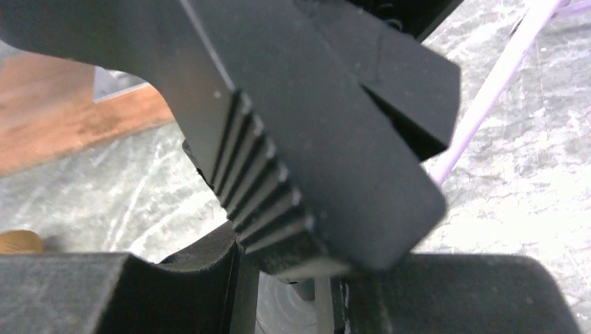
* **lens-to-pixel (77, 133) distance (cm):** 37.7
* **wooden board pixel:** (63, 118)
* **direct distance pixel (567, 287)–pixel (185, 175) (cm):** 35.6
